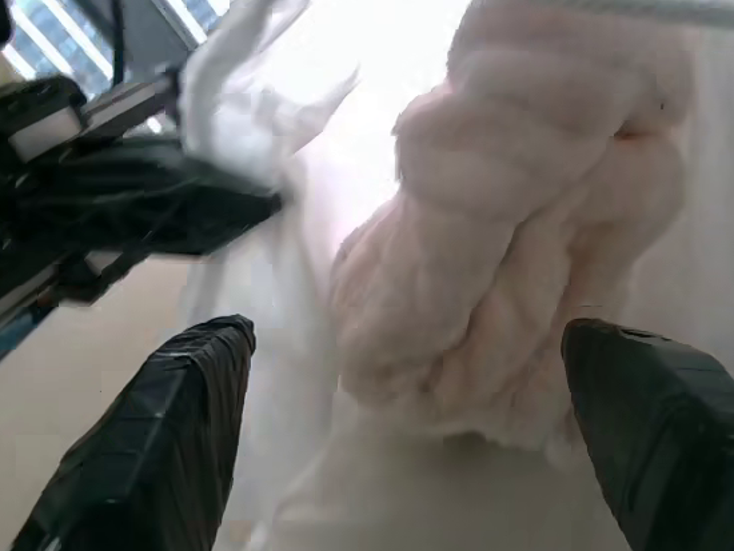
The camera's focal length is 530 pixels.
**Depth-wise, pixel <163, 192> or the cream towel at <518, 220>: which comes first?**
cream towel at <518, 220>

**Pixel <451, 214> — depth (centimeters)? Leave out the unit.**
8.9

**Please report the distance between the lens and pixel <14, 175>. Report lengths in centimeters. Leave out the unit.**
11.8

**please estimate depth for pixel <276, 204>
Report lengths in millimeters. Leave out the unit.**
126

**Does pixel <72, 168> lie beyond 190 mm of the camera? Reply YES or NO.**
NO

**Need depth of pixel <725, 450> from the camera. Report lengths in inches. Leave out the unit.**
2.3

